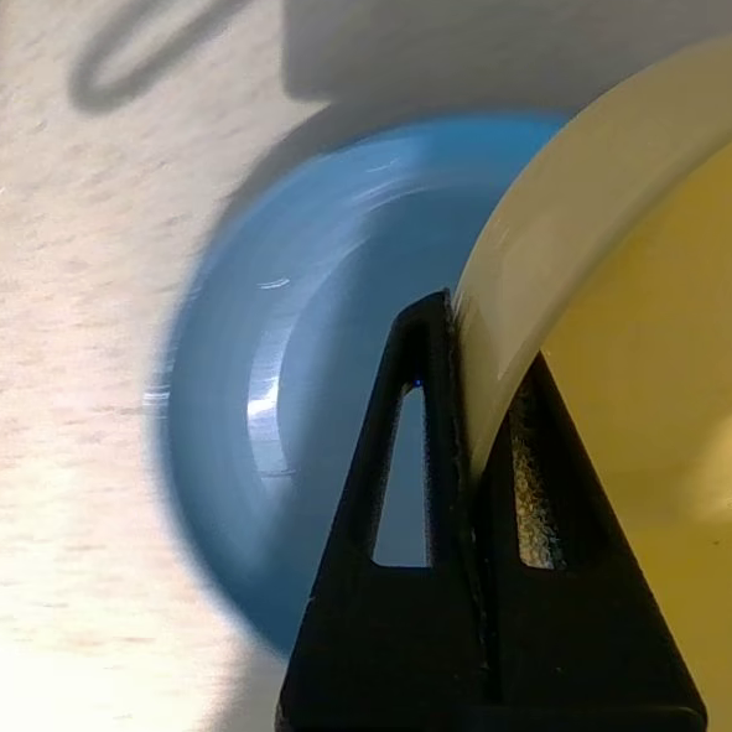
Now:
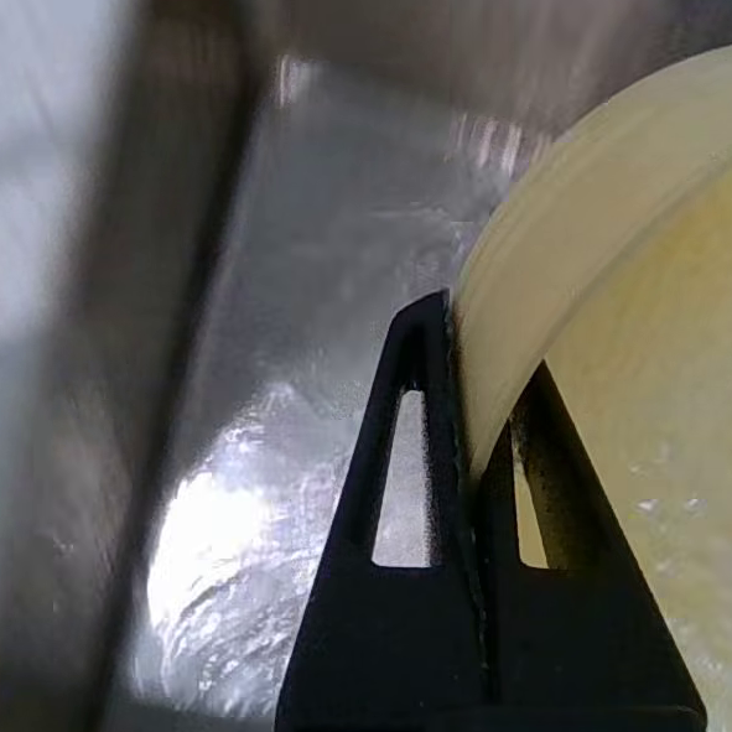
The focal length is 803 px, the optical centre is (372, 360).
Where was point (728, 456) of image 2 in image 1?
out of view
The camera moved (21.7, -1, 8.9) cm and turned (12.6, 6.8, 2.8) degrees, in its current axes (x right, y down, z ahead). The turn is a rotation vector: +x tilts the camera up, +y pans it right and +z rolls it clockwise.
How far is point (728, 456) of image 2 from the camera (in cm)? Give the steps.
Same point in image 1: out of view, so can't triangulate
Depth by eye ≈ 15.4 cm
